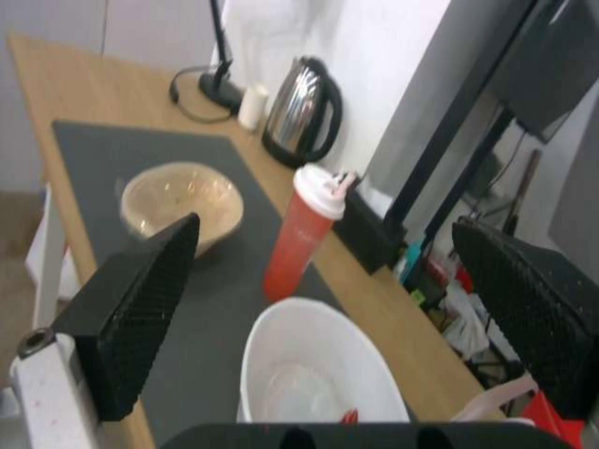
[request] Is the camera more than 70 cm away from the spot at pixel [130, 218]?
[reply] Nope.
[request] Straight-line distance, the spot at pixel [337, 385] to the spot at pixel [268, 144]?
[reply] Approximately 59.8 cm.
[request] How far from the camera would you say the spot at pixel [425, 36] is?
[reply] Approximately 72.3 cm.
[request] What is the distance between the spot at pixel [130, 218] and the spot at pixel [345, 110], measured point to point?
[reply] Approximately 65.1 cm.
